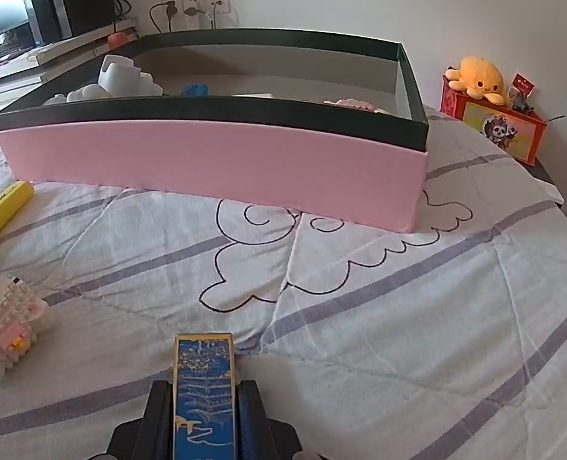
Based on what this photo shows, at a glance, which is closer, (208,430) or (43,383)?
(208,430)

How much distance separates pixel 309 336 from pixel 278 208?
0.08 metres

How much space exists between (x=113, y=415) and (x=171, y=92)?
1.054 feet

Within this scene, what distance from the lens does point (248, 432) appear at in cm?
8.1

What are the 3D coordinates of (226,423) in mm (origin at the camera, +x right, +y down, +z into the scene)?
(-14, 51, 88)

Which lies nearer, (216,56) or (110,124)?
(110,124)

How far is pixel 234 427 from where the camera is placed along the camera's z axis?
0.289 feet

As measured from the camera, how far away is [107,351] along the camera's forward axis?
0.400 ft

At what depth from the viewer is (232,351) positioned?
0.372 ft

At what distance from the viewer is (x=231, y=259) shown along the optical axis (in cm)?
16.4

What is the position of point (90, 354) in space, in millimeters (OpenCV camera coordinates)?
(-72, 45, 121)

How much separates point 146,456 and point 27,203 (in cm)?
20.7

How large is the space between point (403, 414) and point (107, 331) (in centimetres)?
11.4

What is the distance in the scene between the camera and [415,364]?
0.12 m

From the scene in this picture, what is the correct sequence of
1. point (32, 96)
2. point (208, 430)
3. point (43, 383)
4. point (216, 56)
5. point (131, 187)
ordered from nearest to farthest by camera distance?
point (208, 430), point (43, 383), point (131, 187), point (32, 96), point (216, 56)

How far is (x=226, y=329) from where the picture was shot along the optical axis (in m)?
0.13

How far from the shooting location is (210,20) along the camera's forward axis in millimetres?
1162

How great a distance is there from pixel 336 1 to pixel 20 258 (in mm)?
1227

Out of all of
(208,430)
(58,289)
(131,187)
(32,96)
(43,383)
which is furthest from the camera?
(32,96)

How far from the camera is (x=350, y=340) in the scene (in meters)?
0.13

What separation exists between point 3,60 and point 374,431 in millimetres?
1319

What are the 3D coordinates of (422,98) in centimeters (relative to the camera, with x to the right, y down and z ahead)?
(49.9, -47.2, 119.3)

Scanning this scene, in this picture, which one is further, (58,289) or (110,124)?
(110,124)
